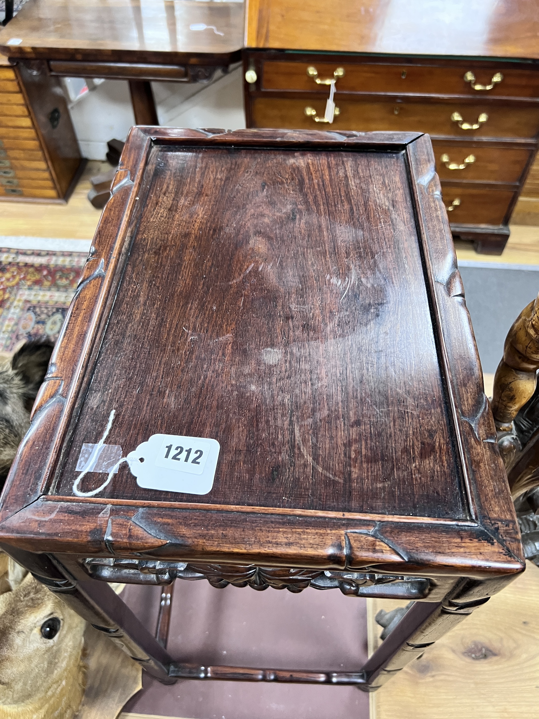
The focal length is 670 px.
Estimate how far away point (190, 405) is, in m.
0.433
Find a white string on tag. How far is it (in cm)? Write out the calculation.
Pixel: (91, 462)
Edge pixels: (85, 496), (115, 410)
Apparent size = √((115 − 85)² + (496 − 410)²) = 91 px
True size ≈ 5.6 cm
Depth = focal length × true size / apparent size = 670 × 5.6 / 91 = 41.2 cm
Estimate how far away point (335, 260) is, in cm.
51.3
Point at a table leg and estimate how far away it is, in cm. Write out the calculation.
Pixel: (426, 627)
Edge pixels: (360, 687), (515, 575)
Apparent size = √((515 − 360)² + (687 − 575)²) = 191 px
True size ≈ 13.7 cm
Depth = focal length × true size / apparent size = 670 × 13.7 / 191 = 48.1 cm
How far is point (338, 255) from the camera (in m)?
0.516
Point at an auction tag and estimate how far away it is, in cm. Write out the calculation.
Pixel: (175, 464)
Edge pixels: (129, 463), (216, 464)
Apparent size = √((216 − 129)² + (464 − 463)²) = 87 px
True size ≈ 5.3 cm
Depth = focal length × true size / apparent size = 670 × 5.3 / 87 = 40.8 cm
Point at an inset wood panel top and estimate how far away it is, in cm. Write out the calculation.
Pixel: (278, 335)
Edge pixels: (160, 148), (379, 510)
Apparent size = √((379 − 160)² + (510 − 148)²) = 423 px
True size ≈ 29.5 cm
Depth = focal length × true size / apparent size = 670 × 29.5 / 423 = 46.7 cm
